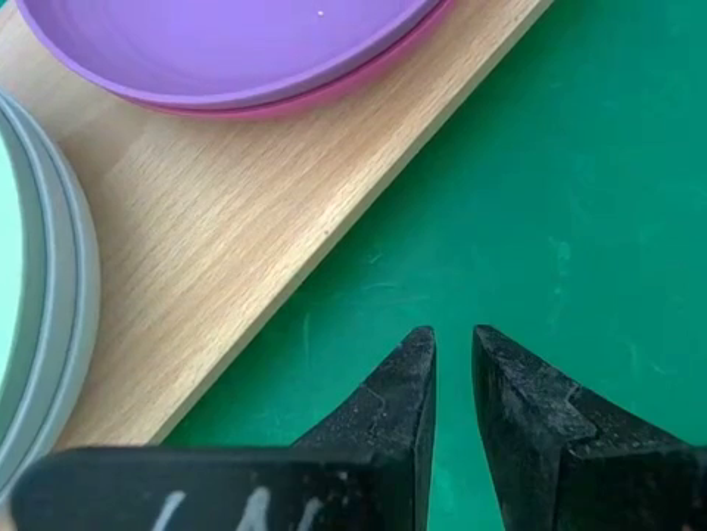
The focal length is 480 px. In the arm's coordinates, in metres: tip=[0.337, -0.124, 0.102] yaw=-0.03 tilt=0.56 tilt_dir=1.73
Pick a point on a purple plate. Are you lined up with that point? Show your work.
Purple plate: pixel (186, 53)
Spot straight below the gripper: (462, 360)
Offset right in the image ≈ -0.104 m
Offset up in the image ≈ 0.118 m
Image right, in the arm's axes = (cos(yaw), sin(yaw)) = (cos(-0.03), sin(-0.03)) = (1.000, -0.030)
Image up, in the arm's axes = (-sin(yaw), cos(yaw)) = (0.030, 1.000)
Move = offset right · image right + offset up · image up = -0.104 · (1.000, -0.030) + 0.118 · (0.030, 1.000) = (-0.100, 0.121) m
Goal = tip + move = (0.337, -0.124) + (-0.100, 0.121) = (0.237, -0.003) m
Distance to move = √((-0.100)² + 0.121²) = 0.157 m
Lined up (within 0.02 m)? 0.157 ≥ 0.02, so no
